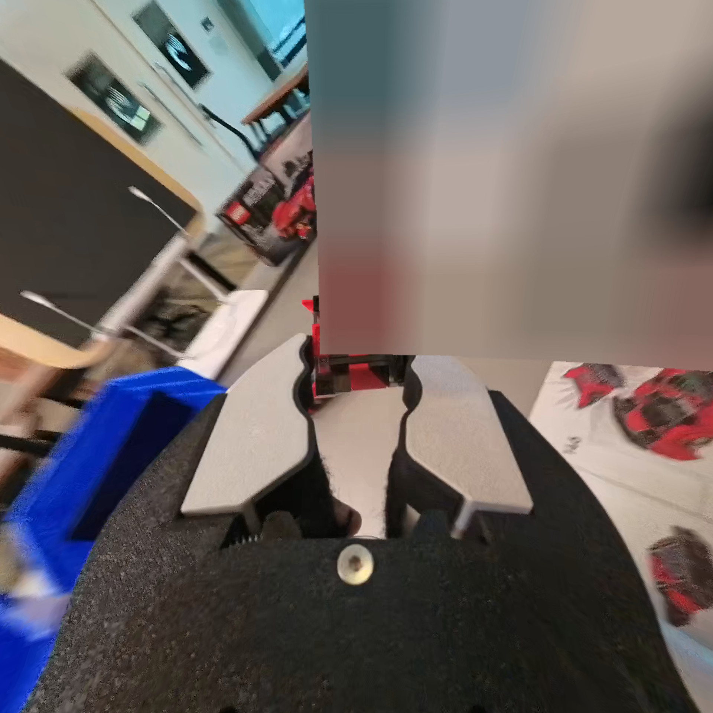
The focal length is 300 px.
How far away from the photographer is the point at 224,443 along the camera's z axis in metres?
0.077

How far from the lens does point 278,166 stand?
547mm

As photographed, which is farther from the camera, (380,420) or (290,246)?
(290,246)

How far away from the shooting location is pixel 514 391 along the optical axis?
23.3cm

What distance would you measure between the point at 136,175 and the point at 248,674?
63.0cm

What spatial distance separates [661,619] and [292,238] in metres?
0.657

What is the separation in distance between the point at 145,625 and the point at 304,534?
0.221 metres

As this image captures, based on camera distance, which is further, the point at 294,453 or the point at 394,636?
the point at 294,453

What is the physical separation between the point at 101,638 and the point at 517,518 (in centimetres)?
7.3

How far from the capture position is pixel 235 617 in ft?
0.145

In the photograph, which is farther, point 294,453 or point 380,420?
point 380,420

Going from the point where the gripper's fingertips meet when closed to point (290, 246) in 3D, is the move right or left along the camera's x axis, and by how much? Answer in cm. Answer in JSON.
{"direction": "left", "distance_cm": 13.6}

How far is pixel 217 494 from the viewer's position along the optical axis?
65mm

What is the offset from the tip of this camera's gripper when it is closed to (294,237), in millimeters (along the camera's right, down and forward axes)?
(-127, -235, 469)

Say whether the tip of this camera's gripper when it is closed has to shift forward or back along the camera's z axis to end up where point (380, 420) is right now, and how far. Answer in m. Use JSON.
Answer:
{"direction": "forward", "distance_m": 0.144}

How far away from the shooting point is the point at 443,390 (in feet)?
0.304

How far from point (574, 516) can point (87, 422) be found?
0.627 metres

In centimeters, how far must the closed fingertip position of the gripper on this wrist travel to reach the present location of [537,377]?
16.4

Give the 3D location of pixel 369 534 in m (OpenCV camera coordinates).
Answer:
(0.010, 0.141, 0.238)

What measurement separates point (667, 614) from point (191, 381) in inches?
16.63

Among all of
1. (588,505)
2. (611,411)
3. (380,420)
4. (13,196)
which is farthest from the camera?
(13,196)

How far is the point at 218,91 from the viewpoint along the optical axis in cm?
418.8

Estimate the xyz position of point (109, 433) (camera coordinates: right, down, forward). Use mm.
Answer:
(-405, 127, 491)

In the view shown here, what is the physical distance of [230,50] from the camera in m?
4.198

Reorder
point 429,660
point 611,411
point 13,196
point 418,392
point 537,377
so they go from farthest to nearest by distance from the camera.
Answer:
point 13,196 > point 537,377 > point 611,411 > point 418,392 > point 429,660

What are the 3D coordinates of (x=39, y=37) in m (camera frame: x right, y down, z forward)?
(-3.184, -3.202, 3.001)

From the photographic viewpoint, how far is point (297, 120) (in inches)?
21.39
